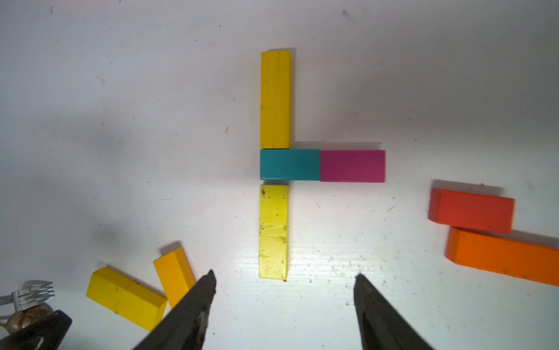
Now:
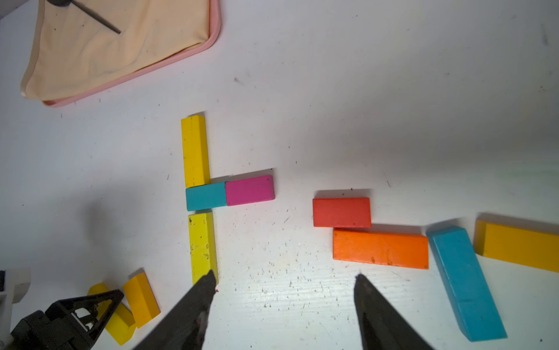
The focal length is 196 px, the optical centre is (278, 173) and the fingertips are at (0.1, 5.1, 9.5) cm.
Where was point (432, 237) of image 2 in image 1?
out of view
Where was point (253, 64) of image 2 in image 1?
out of view
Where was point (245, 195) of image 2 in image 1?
[347, 171]
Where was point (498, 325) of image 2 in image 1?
out of view
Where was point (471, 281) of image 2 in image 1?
out of view
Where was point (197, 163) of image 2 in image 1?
[280, 117]
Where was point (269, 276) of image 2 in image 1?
[357, 271]
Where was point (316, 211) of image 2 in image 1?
[441, 205]
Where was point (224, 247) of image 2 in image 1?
[300, 230]
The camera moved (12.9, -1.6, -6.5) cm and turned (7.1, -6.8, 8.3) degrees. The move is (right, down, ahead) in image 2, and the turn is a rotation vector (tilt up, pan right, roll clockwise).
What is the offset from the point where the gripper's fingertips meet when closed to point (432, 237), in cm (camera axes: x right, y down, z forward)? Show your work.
Same point in image 1: out of view, so can't triangulate
Depth ≈ 19.1 cm
Right of the camera ≈ 15.1 cm
Down from the camera ≈ 5.8 cm
Offset = (right, down, depth) − fingertips = (15.1, 5.8, 19.1) − (0.1, 5.1, 9.5) = (15.0, 0.7, 9.6) cm
Would closing now pinch that exact spot? no
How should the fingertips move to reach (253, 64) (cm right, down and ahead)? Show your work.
Same point in image 1: out of view, so can't triangulate
Depth ≈ 26.7 cm
Right of the camera ≈ -3.5 cm
Down from the camera ≈ -13.9 cm
Offset = (right, down, depth) − fingertips = (-3.5, -13.9, 26.7) − (0.1, 5.1, 9.5) = (-3.6, -19.0, 17.2) cm
Would closing now pinch that exact spot? no
